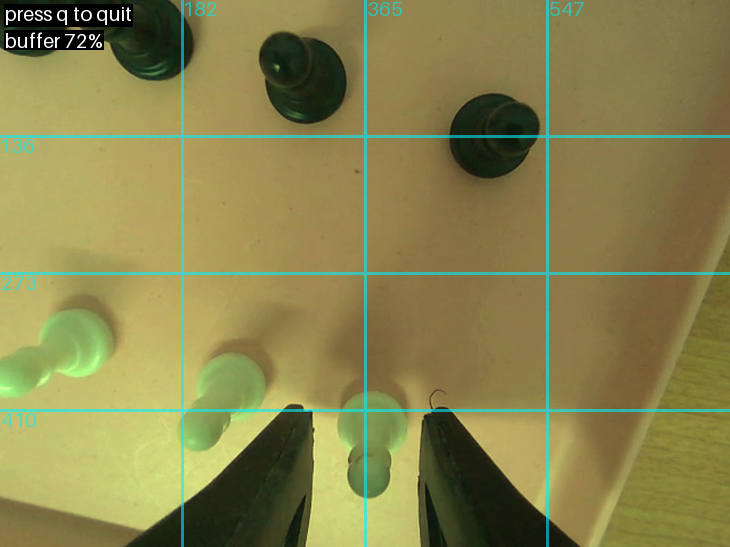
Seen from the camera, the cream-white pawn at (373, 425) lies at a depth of 9.7 cm.
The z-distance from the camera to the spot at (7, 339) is 10.6 cm.
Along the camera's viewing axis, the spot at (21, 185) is 9.8 cm out.
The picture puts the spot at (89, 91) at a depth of 9.2 cm.
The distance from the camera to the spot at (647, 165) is 8.9 cm.
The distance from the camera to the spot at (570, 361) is 9.9 cm.
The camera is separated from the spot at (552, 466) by 10.5 cm.
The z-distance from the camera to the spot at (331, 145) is 9.2 cm.
